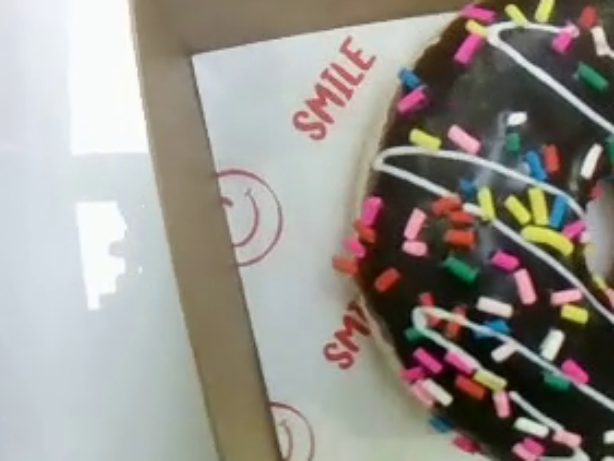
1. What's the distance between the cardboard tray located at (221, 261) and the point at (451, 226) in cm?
4.2 centimeters.
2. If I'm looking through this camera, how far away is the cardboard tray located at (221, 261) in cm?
14.6 centimeters.
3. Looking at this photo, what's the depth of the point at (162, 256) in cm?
15.6 centimeters.
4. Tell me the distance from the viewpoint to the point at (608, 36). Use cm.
14.1 centimeters.
